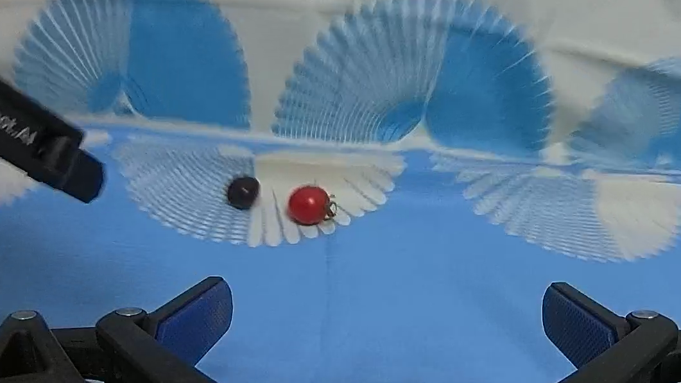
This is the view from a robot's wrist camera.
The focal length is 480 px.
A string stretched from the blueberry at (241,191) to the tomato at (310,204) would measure 5.8 cm.
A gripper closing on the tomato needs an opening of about 3.6 cm.
